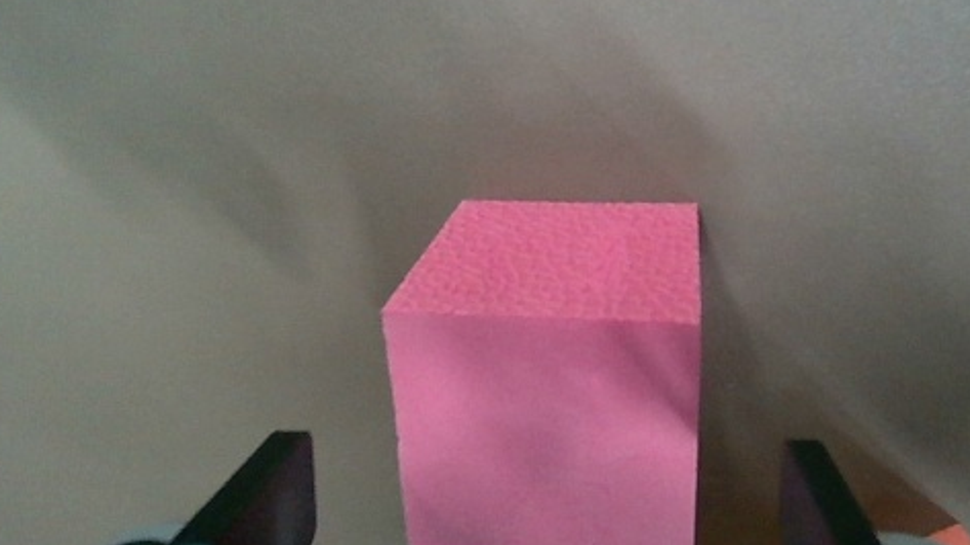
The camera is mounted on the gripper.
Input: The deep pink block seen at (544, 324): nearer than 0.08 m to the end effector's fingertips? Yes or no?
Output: yes
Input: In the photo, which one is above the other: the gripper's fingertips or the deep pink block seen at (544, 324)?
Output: the deep pink block seen at (544, 324)
